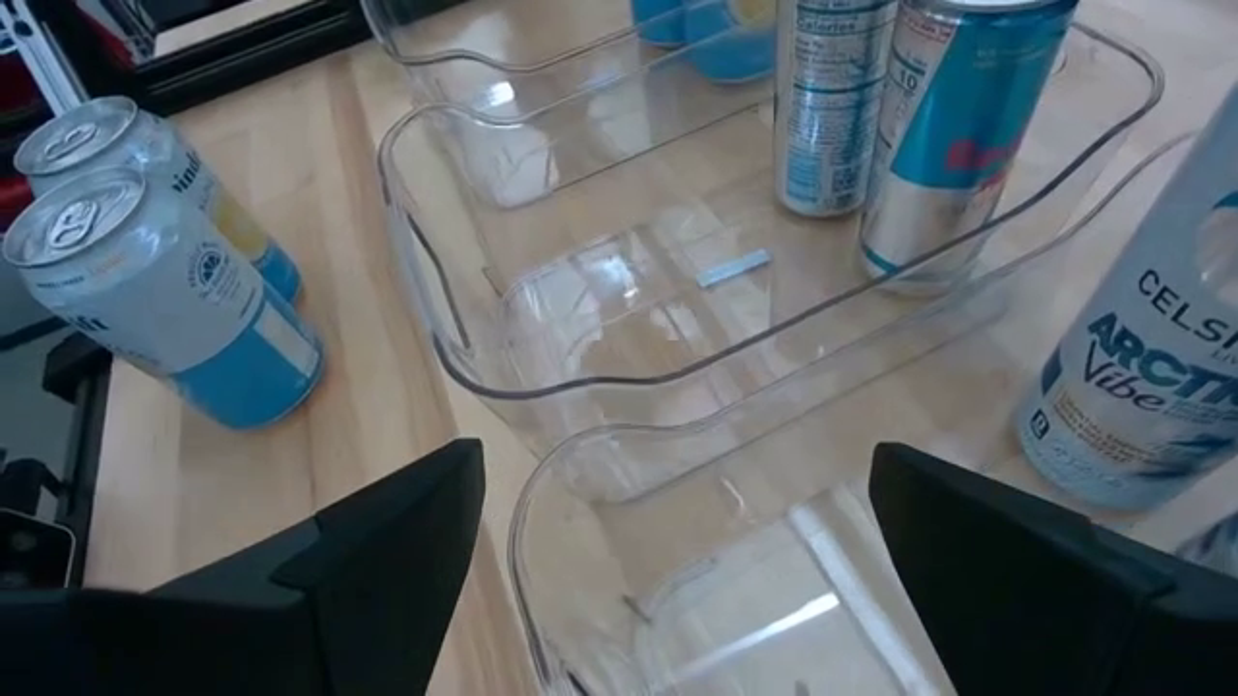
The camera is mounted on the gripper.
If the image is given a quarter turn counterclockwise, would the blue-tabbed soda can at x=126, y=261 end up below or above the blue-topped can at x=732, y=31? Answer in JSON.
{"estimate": "below"}
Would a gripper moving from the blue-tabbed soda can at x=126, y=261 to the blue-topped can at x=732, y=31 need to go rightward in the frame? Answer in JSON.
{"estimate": "yes"}
